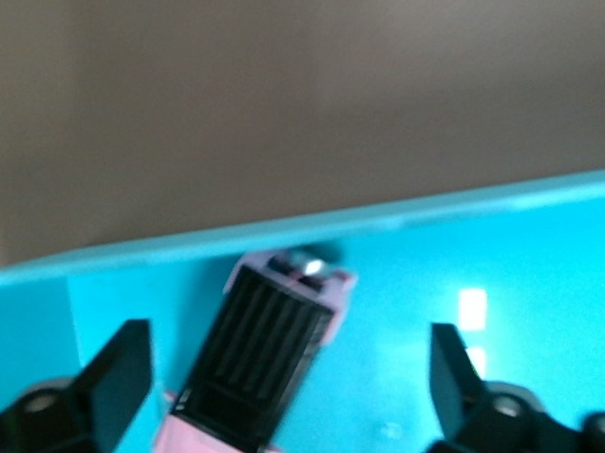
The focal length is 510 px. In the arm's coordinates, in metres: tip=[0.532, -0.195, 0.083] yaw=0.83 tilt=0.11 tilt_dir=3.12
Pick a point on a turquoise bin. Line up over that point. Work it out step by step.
Turquoise bin: pixel (600, 280)
Where the gripper would land: (309, 290)
Error right in the picture ~ 0.134 m
Error up in the picture ~ -0.006 m
Picture right, in the arm's axes = (cos(yaw), sin(yaw)) = (cos(0.83), sin(0.83)) = (0.675, 0.738)
Picture up, in the arm's axes = (-sin(yaw), cos(yaw)) = (-0.738, 0.675)
Move = error right * picture right + error up * picture up = 0.134 * (0.675, 0.738) + (-0.006) * (-0.738, 0.675) = (0.095, 0.095) m
Goal = tip + move = (0.532, -0.195) + (0.095, 0.095) = (0.627, -0.100) m
Distance to move = sqrt(0.095**2 + 0.095**2) = 0.134 m
Already lined up (within 0.02 m)? 0.134 >= 0.02, so no
